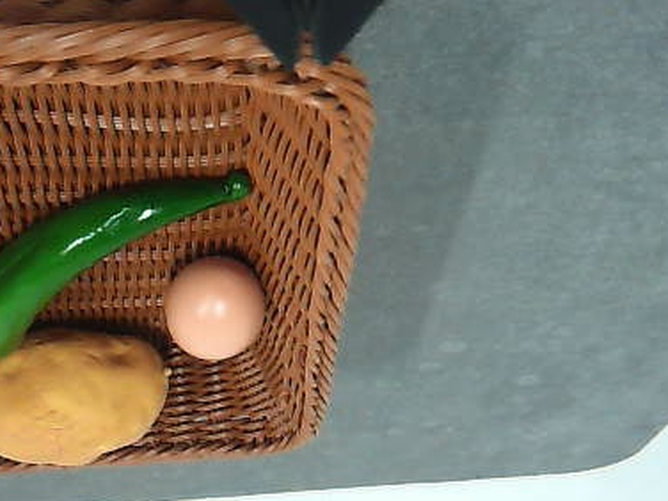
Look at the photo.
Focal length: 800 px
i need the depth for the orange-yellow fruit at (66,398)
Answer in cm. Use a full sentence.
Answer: The photo places the orange-yellow fruit at (66,398) at a depth of 36.0 centimetres.
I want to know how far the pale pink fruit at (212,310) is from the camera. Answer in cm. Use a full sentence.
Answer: Judging by eye, the pale pink fruit at (212,310) is 33.5 centimetres from the camera.
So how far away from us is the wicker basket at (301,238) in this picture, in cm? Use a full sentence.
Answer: Along the camera's viewing axis, the wicker basket at (301,238) is 28.6 centimetres out.
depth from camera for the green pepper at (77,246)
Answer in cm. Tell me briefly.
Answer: The green pepper at (77,246) sits 30.7 centimetres from the camera.
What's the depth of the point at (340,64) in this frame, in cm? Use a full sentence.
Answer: The point at (340,64) appears at a camera distance of 20.4 centimetres.
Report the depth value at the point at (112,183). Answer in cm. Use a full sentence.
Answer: The estimated depth of the point at (112,183) from the camera is 31.4 centimetres.
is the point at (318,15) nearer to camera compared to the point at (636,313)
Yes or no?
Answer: yes
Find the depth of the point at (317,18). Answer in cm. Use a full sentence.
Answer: The camera sees the point at (317,18) at a depth of 10.5 centimetres.
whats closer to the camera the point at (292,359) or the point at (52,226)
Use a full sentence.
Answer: Of the two, the point at (292,359) and the point at (52,226), the one nearest the camera is the point at (52,226).
